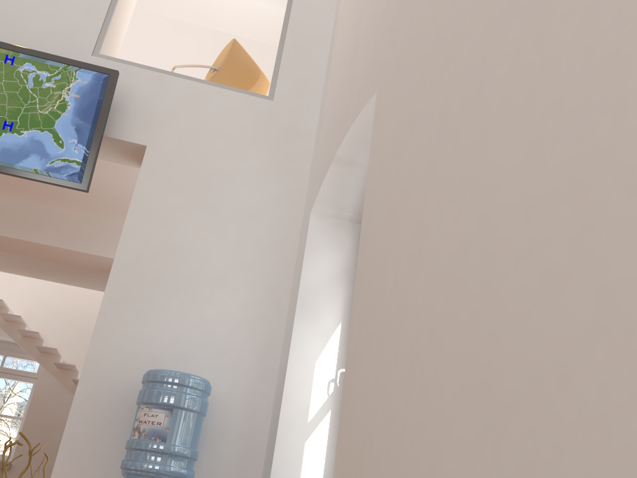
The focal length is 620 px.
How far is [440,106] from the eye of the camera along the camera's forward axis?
180 centimetres

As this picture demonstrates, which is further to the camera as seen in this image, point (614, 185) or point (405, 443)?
point (405, 443)

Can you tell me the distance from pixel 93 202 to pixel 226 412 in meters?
3.26

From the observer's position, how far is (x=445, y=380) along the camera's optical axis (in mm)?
1360

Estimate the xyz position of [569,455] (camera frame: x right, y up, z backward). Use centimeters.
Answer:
(36, -31, -89)

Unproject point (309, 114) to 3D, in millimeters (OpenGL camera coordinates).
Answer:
(-67, 913, -4534)

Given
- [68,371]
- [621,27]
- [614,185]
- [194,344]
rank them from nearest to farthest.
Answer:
[614,185]
[621,27]
[194,344]
[68,371]

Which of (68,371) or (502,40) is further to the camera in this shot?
(68,371)

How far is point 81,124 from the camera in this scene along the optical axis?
390 cm

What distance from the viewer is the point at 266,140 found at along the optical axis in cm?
437

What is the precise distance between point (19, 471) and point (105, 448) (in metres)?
6.61

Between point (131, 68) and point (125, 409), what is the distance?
91.6 inches

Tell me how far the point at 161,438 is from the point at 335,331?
1136 millimetres

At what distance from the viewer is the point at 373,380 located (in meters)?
1.87

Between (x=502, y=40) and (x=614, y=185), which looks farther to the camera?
(x=502, y=40)

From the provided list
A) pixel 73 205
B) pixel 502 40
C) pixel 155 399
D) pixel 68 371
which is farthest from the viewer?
pixel 68 371

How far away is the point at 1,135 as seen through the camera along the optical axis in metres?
3.80

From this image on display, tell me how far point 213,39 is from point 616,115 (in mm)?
4075

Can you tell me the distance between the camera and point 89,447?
338 cm

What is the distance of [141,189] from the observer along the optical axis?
401cm

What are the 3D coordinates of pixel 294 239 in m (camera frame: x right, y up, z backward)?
(-0.16, 0.00, -4.13)

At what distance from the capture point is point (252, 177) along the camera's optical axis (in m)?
4.23

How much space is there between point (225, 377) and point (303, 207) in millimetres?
1259
